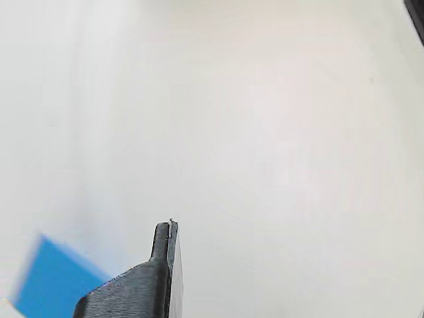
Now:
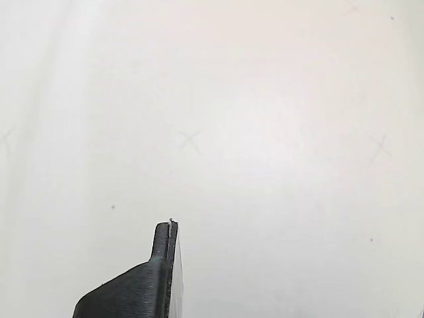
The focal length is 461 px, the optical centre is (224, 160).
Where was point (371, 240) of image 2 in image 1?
[373, 304]
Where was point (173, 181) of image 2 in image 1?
[212, 300]
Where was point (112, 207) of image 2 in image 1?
out of view
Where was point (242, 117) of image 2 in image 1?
[254, 232]
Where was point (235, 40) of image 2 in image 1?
[231, 156]
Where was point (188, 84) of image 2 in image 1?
[201, 213]
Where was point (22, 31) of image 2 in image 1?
[35, 185]
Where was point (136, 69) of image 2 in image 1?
[153, 209]
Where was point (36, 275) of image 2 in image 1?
out of view
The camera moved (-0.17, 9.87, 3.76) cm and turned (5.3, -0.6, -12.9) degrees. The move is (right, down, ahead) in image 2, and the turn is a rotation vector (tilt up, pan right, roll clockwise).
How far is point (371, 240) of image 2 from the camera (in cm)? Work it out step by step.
Match in image 1: (373, 304)
Lens distortion: too large to triangulate
Depth by eye: about 22.6 cm
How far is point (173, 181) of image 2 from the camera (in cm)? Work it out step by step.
Match in image 1: (212, 300)
Lens distortion: too large to triangulate
Depth by eye: about 22.9 cm
